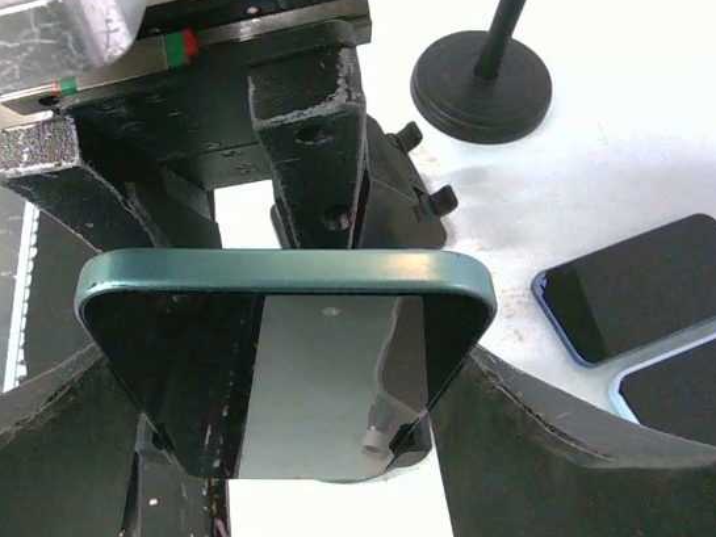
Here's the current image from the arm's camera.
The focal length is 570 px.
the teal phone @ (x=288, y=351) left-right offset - 0.1 centimetres right.
